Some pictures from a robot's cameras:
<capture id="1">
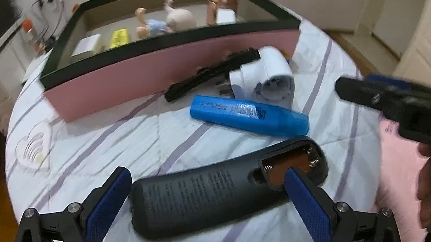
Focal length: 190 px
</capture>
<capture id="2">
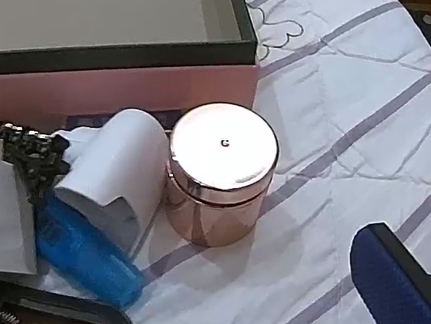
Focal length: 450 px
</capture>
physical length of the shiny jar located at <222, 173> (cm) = 6.4
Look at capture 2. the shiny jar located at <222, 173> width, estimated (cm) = 4.1
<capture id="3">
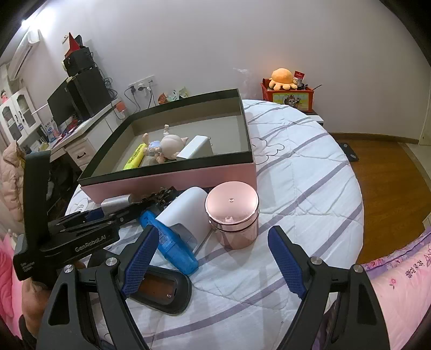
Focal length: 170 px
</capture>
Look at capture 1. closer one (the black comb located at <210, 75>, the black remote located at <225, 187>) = black remote
